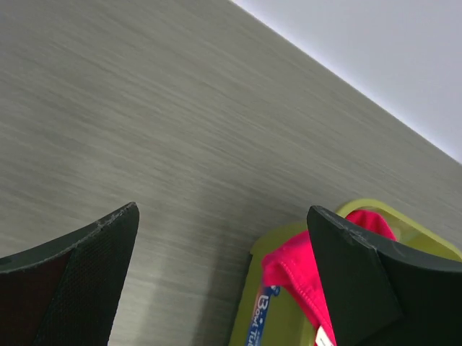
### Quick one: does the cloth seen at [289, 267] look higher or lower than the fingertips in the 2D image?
lower

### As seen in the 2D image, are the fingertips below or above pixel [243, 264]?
above

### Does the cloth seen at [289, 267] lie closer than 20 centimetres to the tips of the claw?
yes

